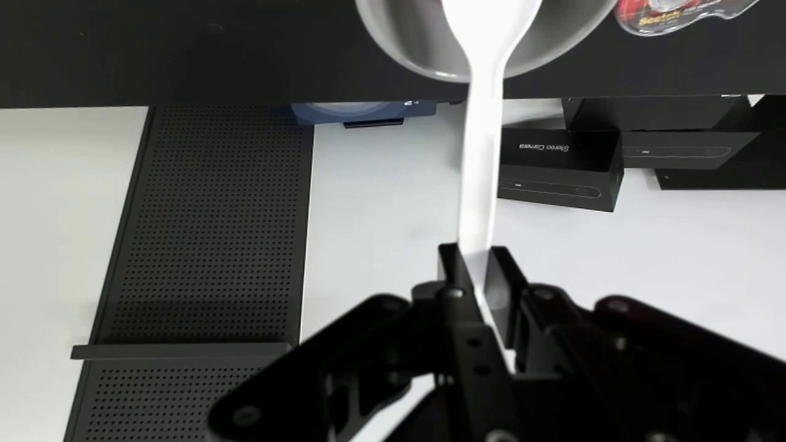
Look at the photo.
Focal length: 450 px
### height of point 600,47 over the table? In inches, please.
0.0

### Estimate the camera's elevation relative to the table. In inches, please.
9.8

